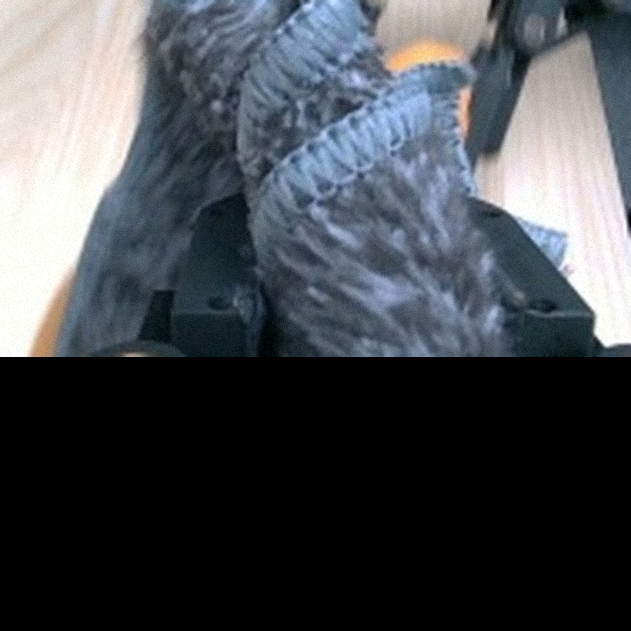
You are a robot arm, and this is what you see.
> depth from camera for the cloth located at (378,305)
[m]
Roughly 0.073 m.
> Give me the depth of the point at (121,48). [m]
I'd say 0.314 m.
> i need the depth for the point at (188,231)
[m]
0.113 m, roughly.
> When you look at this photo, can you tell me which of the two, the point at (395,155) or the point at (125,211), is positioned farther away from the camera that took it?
It's the point at (125,211).
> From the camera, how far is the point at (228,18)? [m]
The depth is 0.099 m.
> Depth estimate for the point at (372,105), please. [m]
The camera is 0.083 m from the point at (372,105).
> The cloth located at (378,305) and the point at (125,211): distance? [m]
I get 0.062 m.
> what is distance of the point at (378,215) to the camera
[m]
Somewhere near 0.078 m.
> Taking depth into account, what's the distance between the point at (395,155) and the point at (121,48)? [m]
Roughly 0.257 m in a straight line.
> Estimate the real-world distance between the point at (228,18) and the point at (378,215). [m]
~0.038 m
